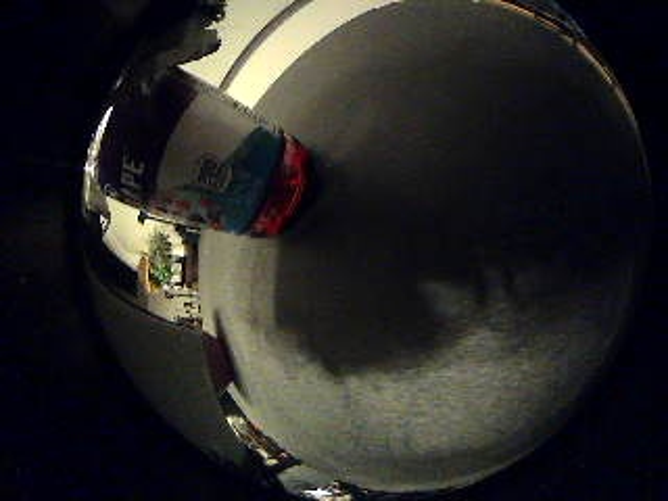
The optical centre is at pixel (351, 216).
Say the depth of the point at column 318, row 203. 0.09 m
What is the Euclidean distance between the point at column 410, row 163 and the point at column 330, row 316? 0.08 m
Estimate the camera's range to the point at column 305, row 170. 0.10 m
what's the real distance the point at column 433, row 138 to the point at column 318, row 203 0.07 m
If you measured from the camera, would the point at column 437, row 105 or the point at column 291, row 107 be closer? the point at column 437, row 105
How far does the point at column 291, row 107 sit from the point at column 437, row 105? 0.17 m
